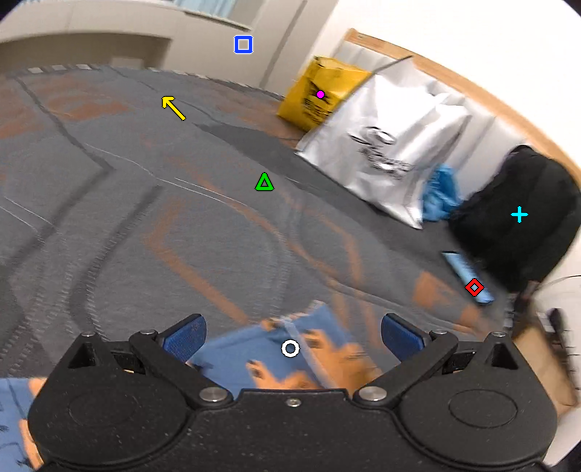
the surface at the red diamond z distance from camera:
0.518 m.
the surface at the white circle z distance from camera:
0.218 m.
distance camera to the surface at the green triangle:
0.450 m.
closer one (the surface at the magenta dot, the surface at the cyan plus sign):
The surface at the cyan plus sign.
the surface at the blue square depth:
1.380 m.
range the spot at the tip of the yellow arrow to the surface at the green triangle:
0.453 m.
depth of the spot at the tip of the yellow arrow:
0.596 m.
